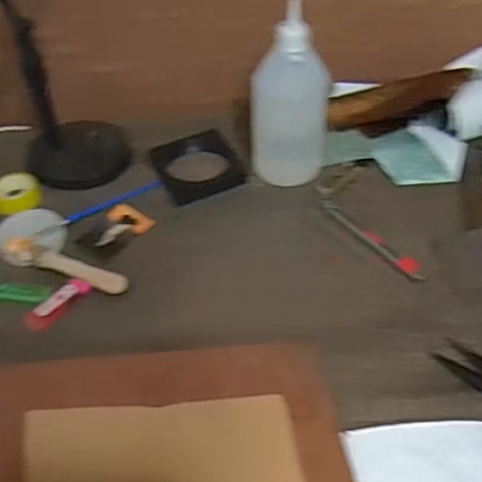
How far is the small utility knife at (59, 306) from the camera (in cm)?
61.2
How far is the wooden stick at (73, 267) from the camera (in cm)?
63.7
